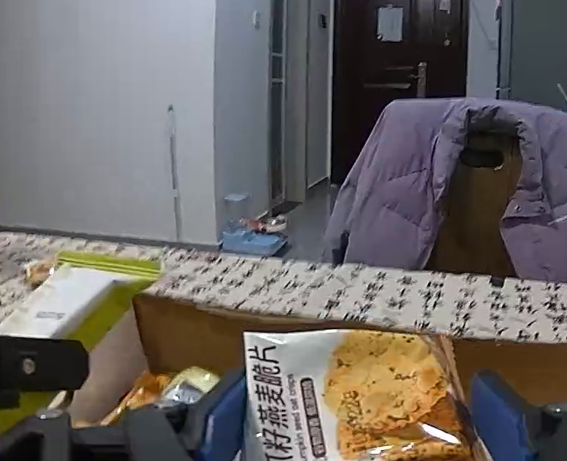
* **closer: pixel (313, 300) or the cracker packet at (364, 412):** the cracker packet at (364, 412)
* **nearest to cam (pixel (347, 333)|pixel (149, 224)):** pixel (347, 333)
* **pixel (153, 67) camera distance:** 9.1 feet
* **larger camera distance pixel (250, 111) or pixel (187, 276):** pixel (250, 111)
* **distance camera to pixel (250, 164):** 10.8 feet
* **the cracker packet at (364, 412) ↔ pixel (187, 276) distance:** 1.6 feet
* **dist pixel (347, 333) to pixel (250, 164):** 10.5 feet
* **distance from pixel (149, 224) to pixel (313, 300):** 8.5 feet
